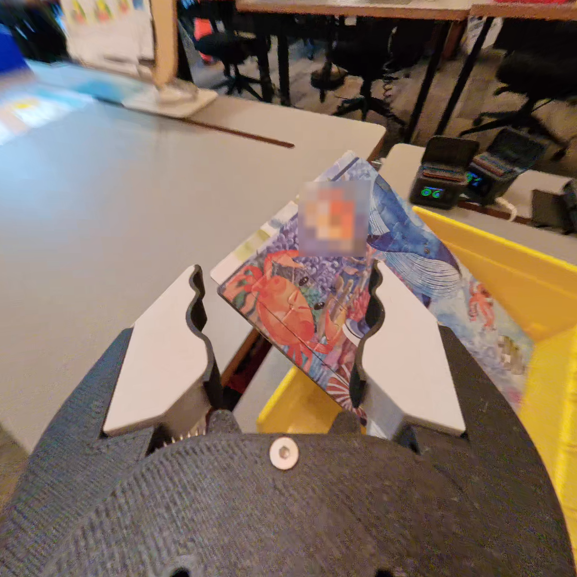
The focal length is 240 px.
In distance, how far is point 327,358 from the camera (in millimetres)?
189

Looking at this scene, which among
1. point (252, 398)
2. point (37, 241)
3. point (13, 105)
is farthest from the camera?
point (13, 105)

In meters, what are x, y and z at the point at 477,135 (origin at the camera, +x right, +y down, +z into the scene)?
(1.480, -1.195, 1.893)

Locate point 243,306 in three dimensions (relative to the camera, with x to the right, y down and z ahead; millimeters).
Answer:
(-33, 13, 176)

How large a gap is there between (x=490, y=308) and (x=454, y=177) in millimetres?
235

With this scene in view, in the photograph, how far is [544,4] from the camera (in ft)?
3.086

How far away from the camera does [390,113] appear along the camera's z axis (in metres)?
1.832

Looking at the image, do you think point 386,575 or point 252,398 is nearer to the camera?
point 386,575

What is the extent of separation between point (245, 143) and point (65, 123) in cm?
48.7

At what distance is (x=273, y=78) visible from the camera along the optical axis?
264.8 centimetres

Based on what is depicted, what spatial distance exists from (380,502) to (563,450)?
27.0 cm

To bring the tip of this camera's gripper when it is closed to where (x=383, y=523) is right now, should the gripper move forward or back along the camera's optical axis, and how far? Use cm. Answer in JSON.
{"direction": "back", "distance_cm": 11.1}

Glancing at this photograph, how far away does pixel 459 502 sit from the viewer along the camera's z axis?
1.72 inches

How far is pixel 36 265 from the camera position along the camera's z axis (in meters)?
0.347

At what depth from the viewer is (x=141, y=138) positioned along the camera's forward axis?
554 millimetres

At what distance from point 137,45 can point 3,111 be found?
517mm

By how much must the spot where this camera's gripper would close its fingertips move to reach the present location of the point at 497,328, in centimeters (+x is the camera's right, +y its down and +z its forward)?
(23.3, 5.9, 11.7)

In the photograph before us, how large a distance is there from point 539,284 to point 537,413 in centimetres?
12.7

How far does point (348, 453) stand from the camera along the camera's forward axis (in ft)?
0.165

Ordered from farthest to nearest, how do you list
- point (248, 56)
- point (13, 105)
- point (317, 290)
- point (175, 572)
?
point (248, 56)
point (13, 105)
point (317, 290)
point (175, 572)

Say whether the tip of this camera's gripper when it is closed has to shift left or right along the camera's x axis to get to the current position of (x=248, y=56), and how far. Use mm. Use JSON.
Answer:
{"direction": "left", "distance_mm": 324}

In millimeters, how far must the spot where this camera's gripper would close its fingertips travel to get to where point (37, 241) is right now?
451

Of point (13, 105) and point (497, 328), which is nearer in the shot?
point (497, 328)

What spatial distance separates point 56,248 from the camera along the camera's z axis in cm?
36.6

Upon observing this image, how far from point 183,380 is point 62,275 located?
392 mm

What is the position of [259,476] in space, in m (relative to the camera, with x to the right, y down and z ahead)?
(-0.006, 0.036, 0.047)

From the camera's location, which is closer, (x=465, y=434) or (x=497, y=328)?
(x=465, y=434)
